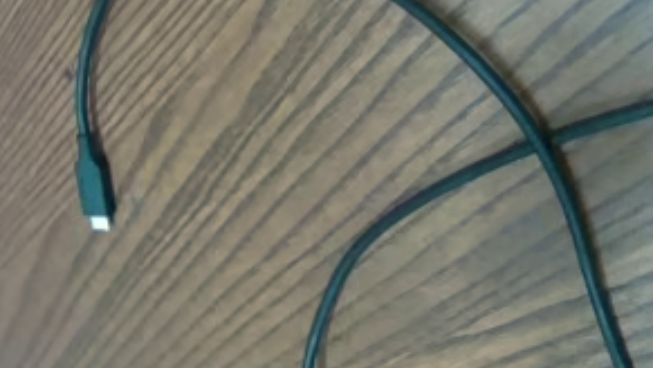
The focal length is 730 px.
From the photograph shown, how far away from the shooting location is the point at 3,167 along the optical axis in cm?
35.7

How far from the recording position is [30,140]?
0.338 m

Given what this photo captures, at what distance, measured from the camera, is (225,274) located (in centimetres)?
28.3

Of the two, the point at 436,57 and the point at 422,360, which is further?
the point at 422,360

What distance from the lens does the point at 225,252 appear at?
280mm

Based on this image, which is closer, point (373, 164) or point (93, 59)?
point (373, 164)

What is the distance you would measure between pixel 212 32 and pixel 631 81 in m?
0.142

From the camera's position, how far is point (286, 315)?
269mm

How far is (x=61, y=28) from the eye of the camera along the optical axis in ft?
0.989

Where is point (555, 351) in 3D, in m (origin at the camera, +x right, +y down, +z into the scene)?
(0.066, 0.048, 0.204)

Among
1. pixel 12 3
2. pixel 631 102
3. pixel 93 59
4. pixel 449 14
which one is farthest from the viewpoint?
pixel 12 3

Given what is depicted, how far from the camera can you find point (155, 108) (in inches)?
11.05

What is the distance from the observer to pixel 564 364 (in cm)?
20.3

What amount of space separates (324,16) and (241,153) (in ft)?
0.204

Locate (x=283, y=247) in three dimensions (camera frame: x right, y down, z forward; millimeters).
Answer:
(-14, 22, 259)

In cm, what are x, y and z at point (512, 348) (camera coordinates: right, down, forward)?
(5.6, 4.9, 21.3)

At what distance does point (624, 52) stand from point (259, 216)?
14.1cm

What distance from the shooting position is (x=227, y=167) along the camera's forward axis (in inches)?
10.46

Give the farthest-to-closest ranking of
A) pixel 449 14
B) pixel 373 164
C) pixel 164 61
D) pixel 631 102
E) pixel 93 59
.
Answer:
pixel 93 59, pixel 164 61, pixel 373 164, pixel 449 14, pixel 631 102

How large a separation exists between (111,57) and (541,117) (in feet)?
0.568

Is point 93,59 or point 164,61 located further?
point 93,59

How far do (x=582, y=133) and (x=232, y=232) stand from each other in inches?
5.54

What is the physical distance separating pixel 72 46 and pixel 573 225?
8.27 inches
